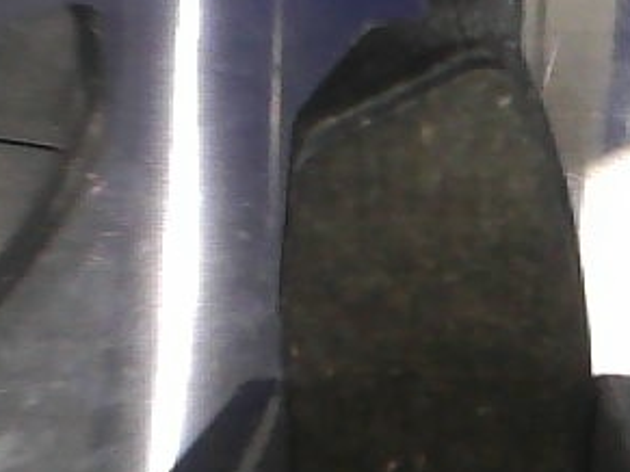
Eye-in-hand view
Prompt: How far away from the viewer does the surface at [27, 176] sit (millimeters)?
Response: Roughly 337mm.

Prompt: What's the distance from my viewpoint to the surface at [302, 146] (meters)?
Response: Estimated at 0.113m.

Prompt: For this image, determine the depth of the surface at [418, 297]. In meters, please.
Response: I'd estimate 0.111m.

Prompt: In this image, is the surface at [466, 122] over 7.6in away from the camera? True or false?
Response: false

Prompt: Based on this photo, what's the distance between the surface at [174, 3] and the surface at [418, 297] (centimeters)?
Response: ~27.8cm

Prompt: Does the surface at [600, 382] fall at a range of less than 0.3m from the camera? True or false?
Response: true

